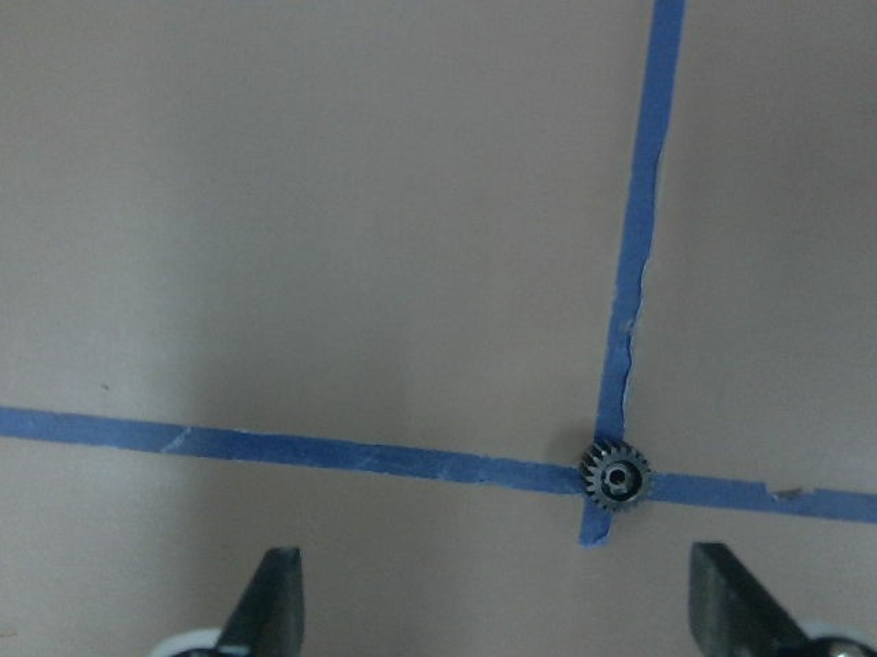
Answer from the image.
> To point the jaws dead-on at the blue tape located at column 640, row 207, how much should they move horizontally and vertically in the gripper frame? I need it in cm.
right 5.1cm and up 9.2cm
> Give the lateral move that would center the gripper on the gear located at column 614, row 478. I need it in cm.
right 4.3cm
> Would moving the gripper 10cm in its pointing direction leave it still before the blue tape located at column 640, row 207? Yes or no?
no
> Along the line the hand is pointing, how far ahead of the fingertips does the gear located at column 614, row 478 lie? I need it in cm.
around 4.7cm
